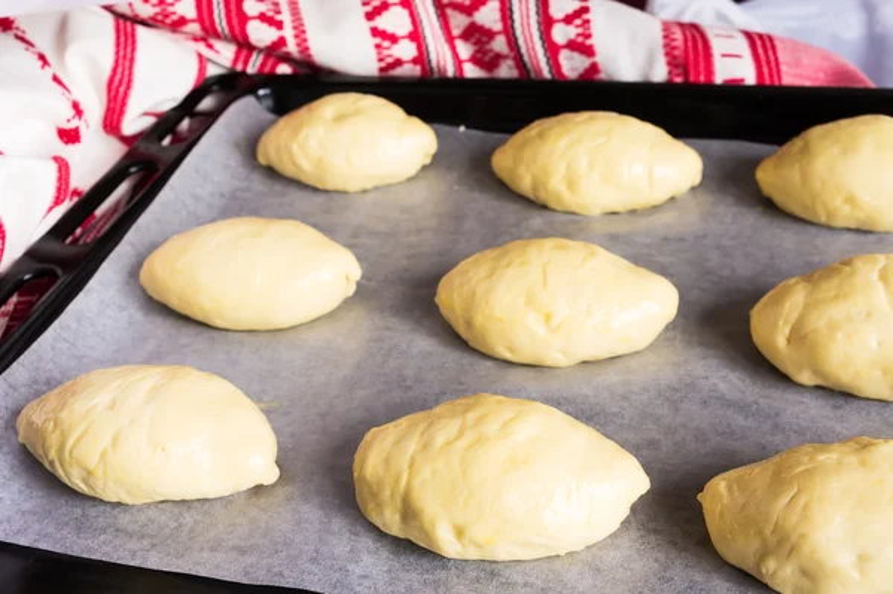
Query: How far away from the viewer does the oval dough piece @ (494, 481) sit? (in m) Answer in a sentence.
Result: Seen from the camera, the oval dough piece @ (494, 481) lies at a depth of 0.559 meters.
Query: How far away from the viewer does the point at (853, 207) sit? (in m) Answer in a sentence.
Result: Seen from the camera, the point at (853, 207) lies at a depth of 0.696 meters.
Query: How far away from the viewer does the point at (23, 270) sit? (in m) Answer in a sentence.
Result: Seen from the camera, the point at (23, 270) lies at a depth of 0.657 meters.
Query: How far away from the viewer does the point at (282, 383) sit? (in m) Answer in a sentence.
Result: Seen from the camera, the point at (282, 383) lies at a depth of 0.640 meters.
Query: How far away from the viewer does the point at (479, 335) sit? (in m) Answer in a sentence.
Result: Seen from the camera, the point at (479, 335) lies at a depth of 0.645 meters.
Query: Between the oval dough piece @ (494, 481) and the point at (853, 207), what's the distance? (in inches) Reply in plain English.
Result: Straight-line distance, the oval dough piece @ (494, 481) to the point at (853, 207): 9.4 inches.
